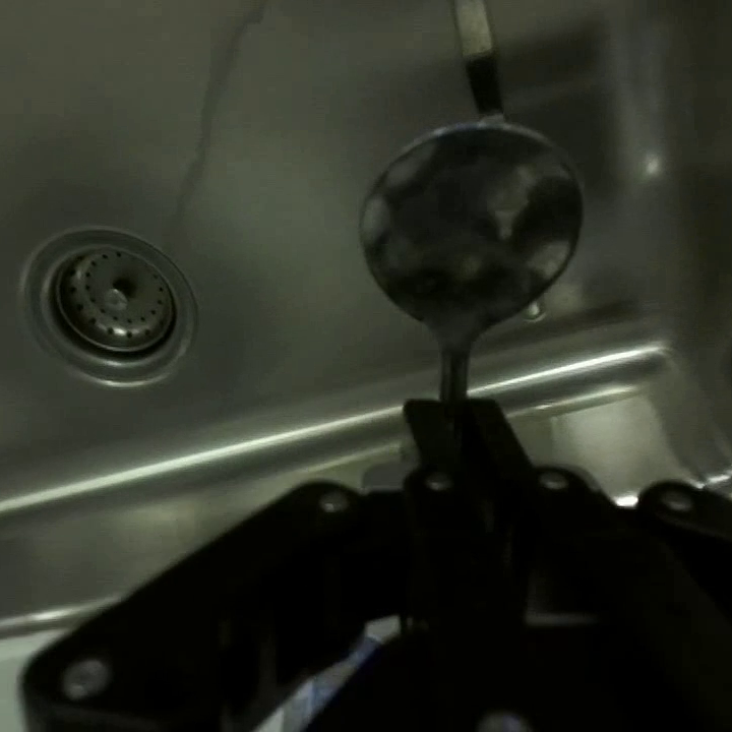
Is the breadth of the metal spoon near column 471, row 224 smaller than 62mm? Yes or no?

yes

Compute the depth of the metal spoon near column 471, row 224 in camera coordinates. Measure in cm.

around 15.6cm

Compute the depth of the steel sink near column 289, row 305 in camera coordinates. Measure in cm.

around 47.3cm

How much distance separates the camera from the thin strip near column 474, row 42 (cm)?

around 38.0cm

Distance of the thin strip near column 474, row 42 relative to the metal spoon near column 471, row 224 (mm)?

around 267mm

